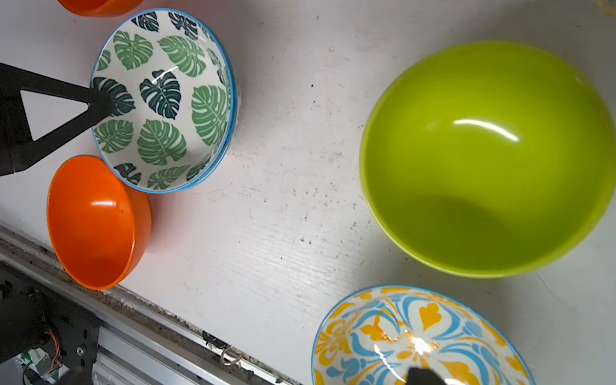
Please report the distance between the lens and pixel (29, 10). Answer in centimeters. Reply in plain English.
By my estimate, pixel (29, 10) is 35.9 cm from the camera.
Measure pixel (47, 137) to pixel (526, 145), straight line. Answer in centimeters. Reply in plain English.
The real-world distance between pixel (47, 137) and pixel (526, 145) is approximately 29.0 cm.
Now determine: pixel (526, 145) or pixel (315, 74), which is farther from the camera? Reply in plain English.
Comparing pixel (315, 74) and pixel (526, 145), the more distant object is pixel (315, 74).
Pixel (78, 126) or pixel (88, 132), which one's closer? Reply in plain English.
Comparing pixel (88, 132) with pixel (78, 126), the nearer to the camera is pixel (78, 126).
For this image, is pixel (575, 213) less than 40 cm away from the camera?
Yep.
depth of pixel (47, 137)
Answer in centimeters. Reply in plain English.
The range from the camera to pixel (47, 137) is 21.5 cm.
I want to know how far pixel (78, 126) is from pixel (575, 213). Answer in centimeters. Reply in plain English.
The estimated distance from pixel (575, 213) to pixel (78, 126) is 29.1 cm.
